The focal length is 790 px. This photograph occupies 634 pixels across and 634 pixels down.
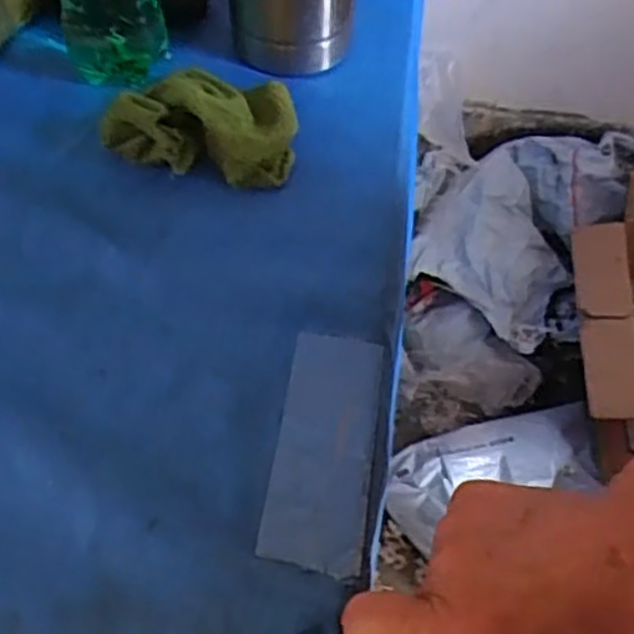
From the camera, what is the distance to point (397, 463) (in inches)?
39.96

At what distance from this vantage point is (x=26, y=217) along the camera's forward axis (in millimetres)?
416

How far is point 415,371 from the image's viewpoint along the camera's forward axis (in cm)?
100.6

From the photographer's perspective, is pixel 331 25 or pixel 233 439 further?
pixel 331 25

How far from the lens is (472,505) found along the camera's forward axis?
0.980 ft

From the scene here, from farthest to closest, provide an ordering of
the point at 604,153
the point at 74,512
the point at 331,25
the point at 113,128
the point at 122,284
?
the point at 604,153 → the point at 331,25 → the point at 113,128 → the point at 122,284 → the point at 74,512

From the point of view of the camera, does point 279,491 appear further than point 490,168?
No

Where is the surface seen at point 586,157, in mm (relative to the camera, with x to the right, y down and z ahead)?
(337, -200, 1006)

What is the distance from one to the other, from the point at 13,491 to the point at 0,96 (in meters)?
0.273

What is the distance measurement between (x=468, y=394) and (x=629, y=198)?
31.2 centimetres

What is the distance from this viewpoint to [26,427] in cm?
33.6

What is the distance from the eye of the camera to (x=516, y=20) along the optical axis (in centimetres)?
91.2

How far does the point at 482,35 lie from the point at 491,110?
0.122 meters

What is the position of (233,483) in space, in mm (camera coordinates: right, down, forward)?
(-35, 70, 331)

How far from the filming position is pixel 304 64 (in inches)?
19.56

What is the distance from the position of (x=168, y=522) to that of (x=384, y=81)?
12.34 inches

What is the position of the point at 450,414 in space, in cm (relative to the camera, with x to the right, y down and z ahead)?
(17.7, 12.9, 105.3)

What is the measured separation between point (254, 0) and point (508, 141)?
0.644 m

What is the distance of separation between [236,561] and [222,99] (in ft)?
0.851

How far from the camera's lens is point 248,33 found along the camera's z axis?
481 millimetres

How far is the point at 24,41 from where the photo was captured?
513 mm

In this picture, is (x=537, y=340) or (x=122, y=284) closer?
(x=122, y=284)

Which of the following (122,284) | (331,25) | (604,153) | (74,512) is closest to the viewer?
(74,512)
